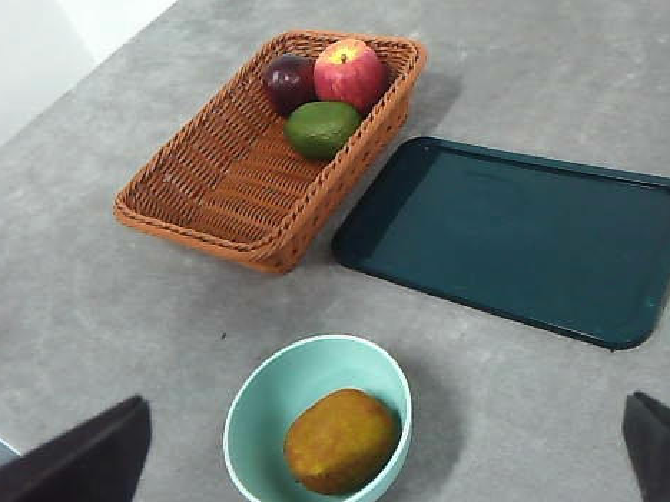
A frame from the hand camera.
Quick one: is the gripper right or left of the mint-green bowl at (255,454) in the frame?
right
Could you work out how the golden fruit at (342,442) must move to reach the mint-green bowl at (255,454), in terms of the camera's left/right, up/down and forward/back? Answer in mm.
left 56, down 11 and forward 13
